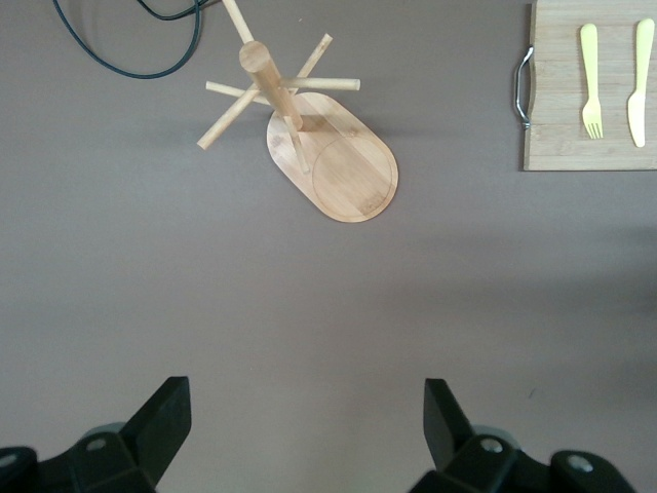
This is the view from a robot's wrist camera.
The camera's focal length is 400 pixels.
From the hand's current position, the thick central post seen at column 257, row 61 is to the left.
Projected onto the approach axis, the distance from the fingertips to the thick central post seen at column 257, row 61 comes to 167 mm.
